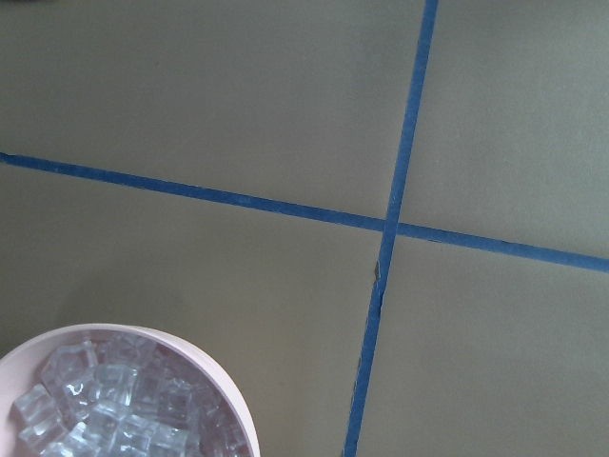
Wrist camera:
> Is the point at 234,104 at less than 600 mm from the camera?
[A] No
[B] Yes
B
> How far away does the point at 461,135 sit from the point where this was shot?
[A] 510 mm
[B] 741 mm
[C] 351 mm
C
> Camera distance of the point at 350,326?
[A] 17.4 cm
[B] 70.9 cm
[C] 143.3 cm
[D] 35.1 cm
D
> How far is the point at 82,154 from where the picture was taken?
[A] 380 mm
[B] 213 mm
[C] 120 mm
A
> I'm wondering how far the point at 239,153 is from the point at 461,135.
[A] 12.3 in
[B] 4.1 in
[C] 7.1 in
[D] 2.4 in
C
